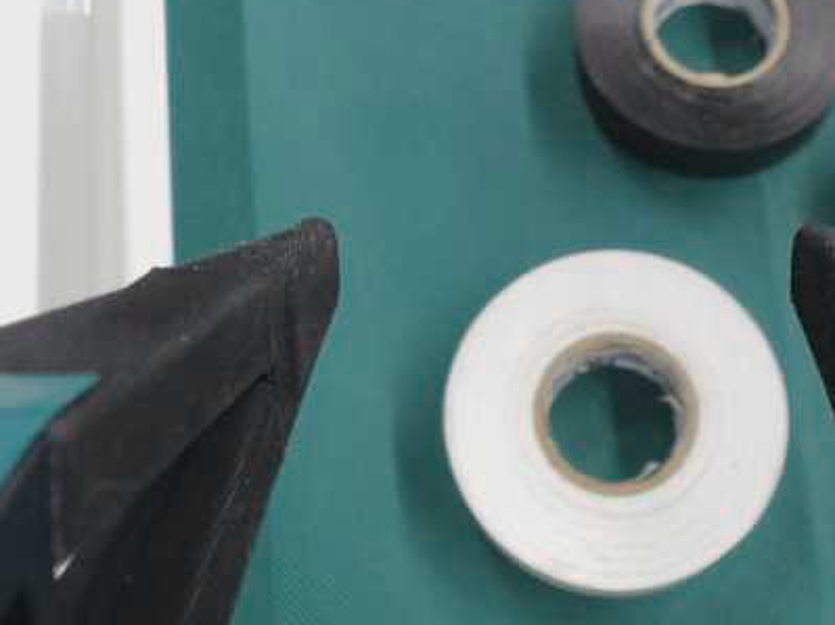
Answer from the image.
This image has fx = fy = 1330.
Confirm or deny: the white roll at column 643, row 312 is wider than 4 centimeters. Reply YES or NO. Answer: YES.
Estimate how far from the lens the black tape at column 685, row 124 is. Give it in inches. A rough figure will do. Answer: ~13 inches.
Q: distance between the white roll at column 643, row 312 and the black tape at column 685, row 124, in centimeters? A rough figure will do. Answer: ~5 centimeters.
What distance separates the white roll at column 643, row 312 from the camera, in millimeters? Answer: ~305 millimeters.
